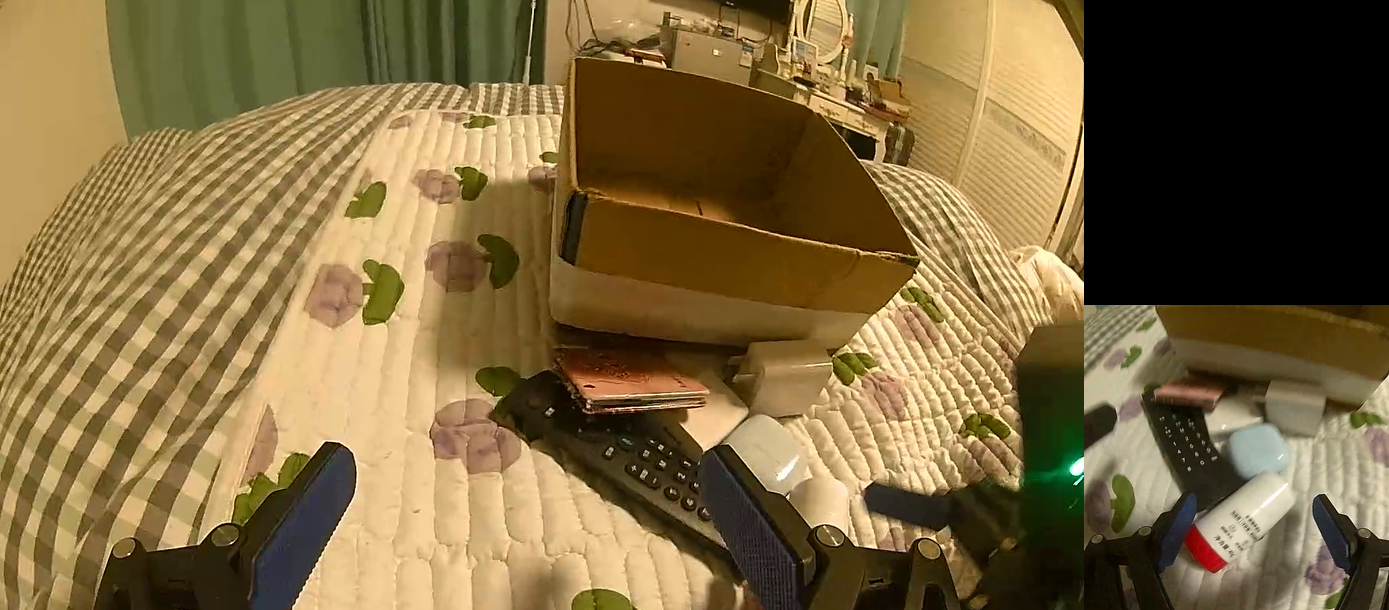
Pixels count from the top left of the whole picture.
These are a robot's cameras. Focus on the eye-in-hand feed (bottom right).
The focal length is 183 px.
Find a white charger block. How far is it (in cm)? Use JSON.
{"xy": [1294, 410], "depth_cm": 15.5}
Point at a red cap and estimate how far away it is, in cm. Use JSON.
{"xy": [1206, 550], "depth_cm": 9.3}
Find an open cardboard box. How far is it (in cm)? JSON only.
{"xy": [1285, 327], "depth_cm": 11.0}
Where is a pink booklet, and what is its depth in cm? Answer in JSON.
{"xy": [1190, 394], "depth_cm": 15.5}
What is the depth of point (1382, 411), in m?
0.17
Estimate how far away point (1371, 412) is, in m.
0.17
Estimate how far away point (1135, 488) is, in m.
0.13
